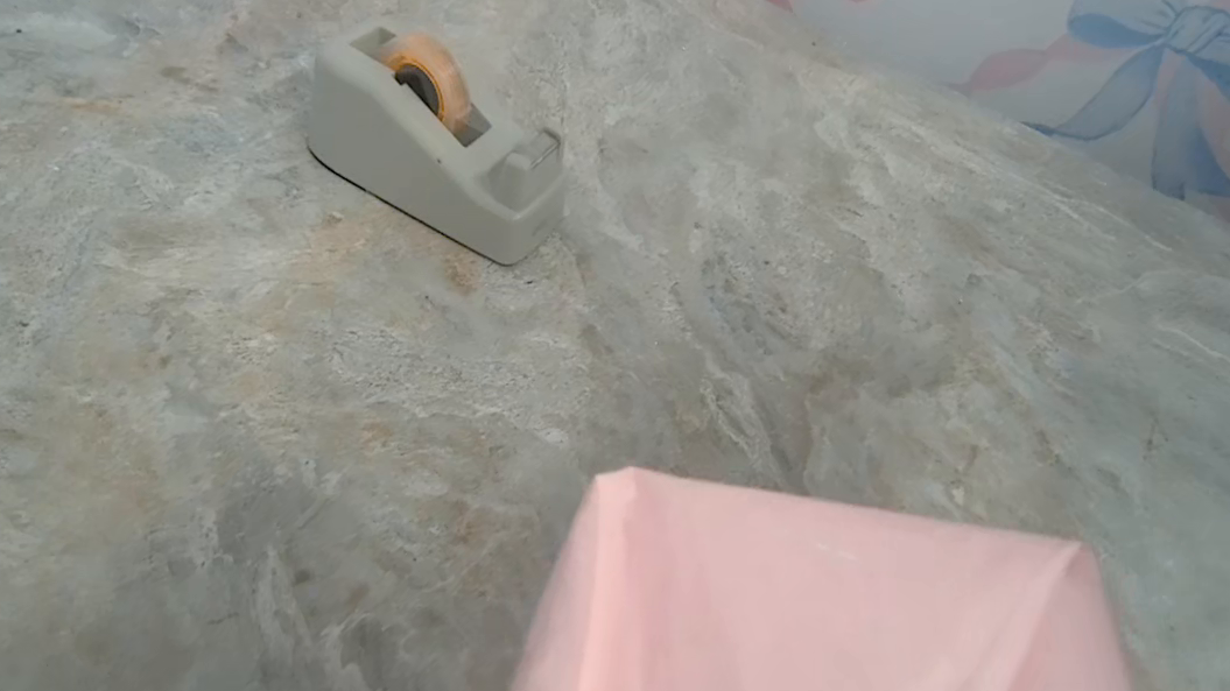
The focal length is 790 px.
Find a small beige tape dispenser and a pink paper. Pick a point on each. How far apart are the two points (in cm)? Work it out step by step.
Small beige tape dispenser: at (409, 140), depth ~ 33.4 cm
Pink paper: at (836, 683), depth ~ 10.9 cm
Gap in the image plane ~ 15.4 cm
Depth gap = 33.4 - 10.9 = 22.5 cm
Total distance = sqrt(gap in the image plane**2 + depth gap**2) = sqrt(15.4**2 + 22.5**2) = 27.3 cm
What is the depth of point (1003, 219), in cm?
45.8
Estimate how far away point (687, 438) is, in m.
0.307
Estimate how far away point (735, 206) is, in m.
0.412
